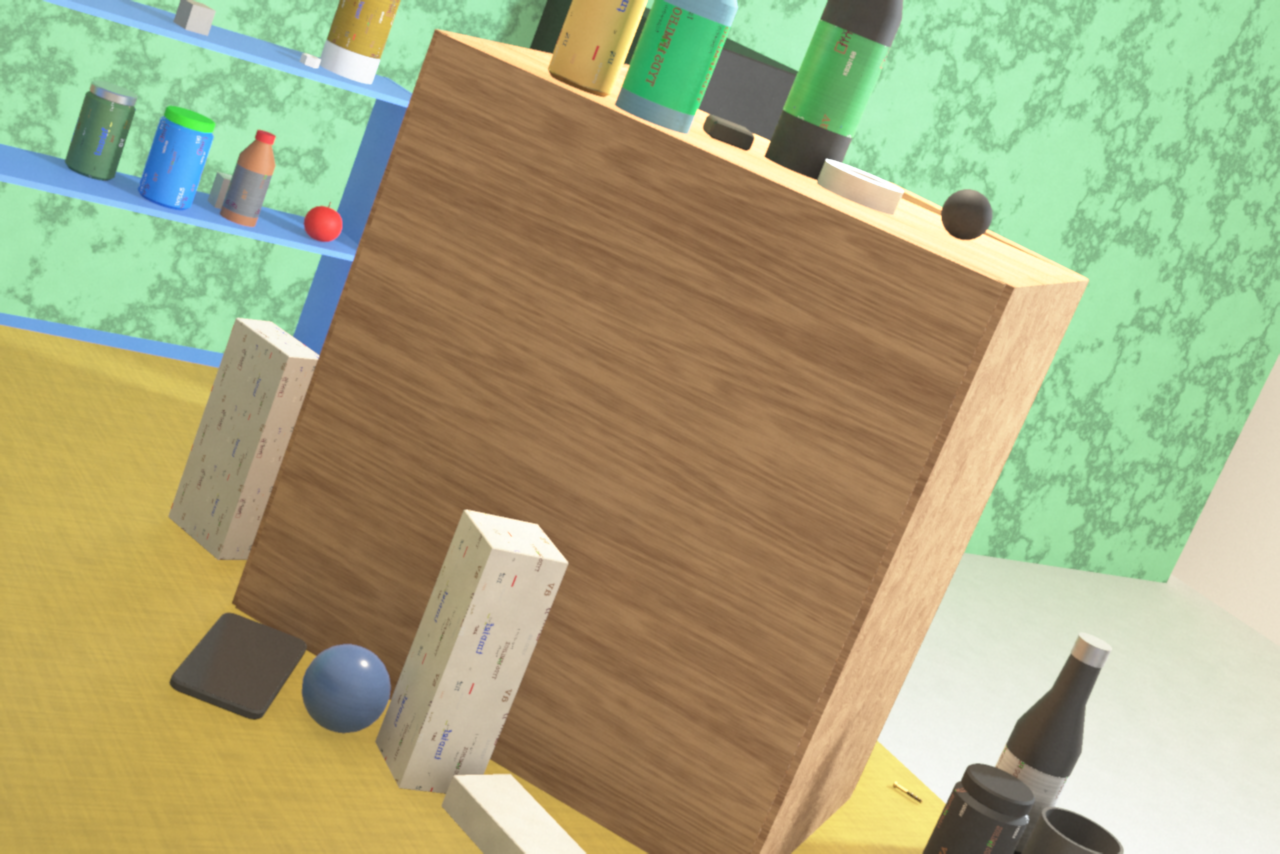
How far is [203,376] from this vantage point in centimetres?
209.1

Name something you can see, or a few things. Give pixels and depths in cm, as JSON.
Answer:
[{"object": "plug", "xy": [728, 132], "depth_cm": 145.8}, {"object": "jar", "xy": [982, 814], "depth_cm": 150.9}]

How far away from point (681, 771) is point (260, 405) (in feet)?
1.63

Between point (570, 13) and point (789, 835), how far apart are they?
0.66 meters

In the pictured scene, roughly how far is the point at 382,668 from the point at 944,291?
0.51 m

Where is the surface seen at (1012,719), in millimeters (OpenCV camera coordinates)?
(917, 720, 4577)

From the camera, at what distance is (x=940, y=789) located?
13.021 ft

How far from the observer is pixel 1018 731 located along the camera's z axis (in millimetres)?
1588

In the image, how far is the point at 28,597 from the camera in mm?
1430

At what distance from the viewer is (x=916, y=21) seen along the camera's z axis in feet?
16.03

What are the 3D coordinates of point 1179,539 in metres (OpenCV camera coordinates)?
(1.895, 0.395, 6.529)

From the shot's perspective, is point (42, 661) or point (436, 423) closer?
point (42, 661)

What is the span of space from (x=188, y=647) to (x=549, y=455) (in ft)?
1.06

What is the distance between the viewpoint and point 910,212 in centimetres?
151.1

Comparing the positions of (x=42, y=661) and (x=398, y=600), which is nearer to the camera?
(x=42, y=661)

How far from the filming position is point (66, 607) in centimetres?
143.9

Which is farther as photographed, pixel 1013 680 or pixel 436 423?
pixel 1013 680

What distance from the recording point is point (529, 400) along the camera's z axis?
4.683ft
